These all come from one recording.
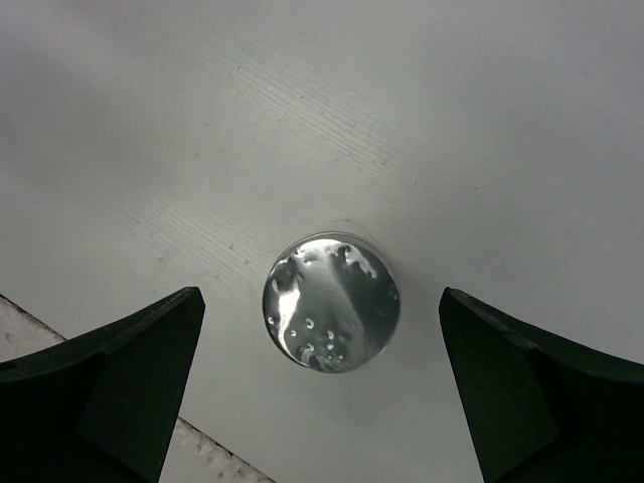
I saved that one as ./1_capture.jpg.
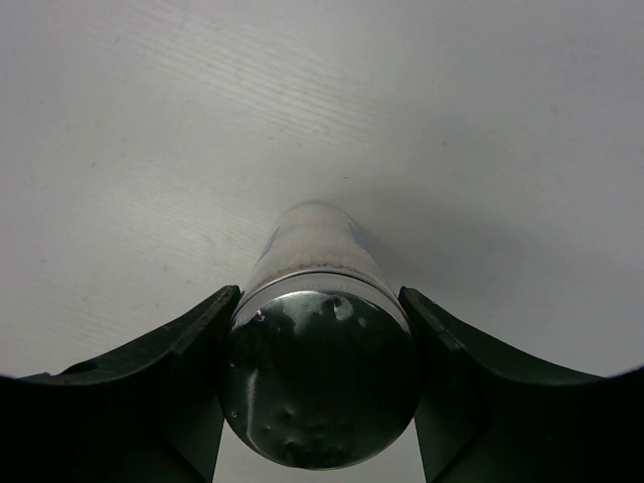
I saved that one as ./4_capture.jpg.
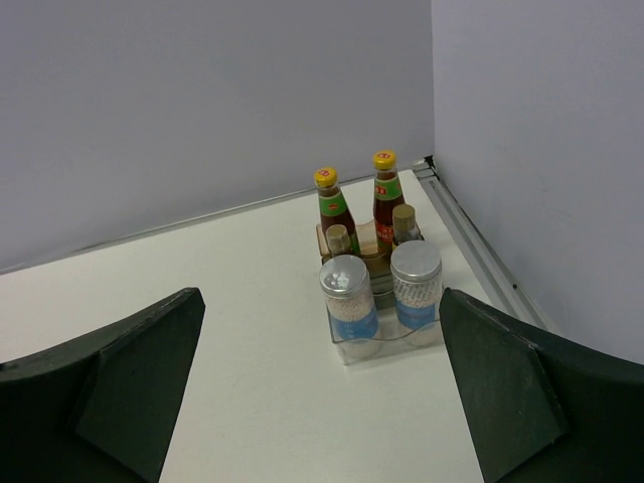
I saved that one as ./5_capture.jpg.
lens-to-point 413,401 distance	0.487 metres
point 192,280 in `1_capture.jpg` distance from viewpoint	0.318 metres
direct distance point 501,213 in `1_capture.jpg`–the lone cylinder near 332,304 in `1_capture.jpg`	0.186 metres
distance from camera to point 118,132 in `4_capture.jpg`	0.236 metres
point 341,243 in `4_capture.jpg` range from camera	0.150 metres
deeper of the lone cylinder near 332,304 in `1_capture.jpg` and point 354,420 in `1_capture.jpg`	Point 354,420 in `1_capture.jpg`
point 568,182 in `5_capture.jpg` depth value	0.448 metres
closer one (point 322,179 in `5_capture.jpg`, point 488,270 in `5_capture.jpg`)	Point 322,179 in `5_capture.jpg`
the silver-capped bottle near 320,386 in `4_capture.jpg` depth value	0.098 metres
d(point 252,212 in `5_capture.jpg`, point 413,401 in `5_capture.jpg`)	0.515 metres
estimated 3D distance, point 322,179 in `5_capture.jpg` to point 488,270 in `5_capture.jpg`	0.314 metres
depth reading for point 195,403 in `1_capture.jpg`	0.328 metres
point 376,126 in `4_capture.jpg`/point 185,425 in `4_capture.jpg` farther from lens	Point 376,126 in `4_capture.jpg`
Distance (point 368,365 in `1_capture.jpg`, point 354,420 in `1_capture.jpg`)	0.047 metres
